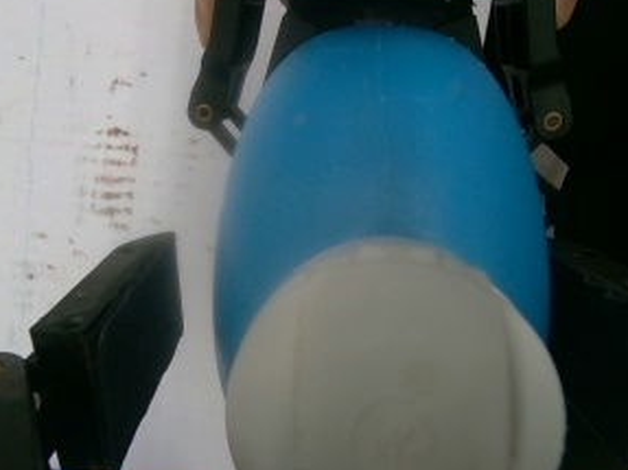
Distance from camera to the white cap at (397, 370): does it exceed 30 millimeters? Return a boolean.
true

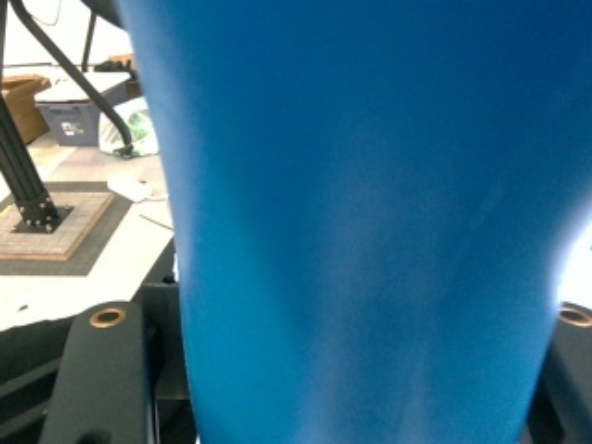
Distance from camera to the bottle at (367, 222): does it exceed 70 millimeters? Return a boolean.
false

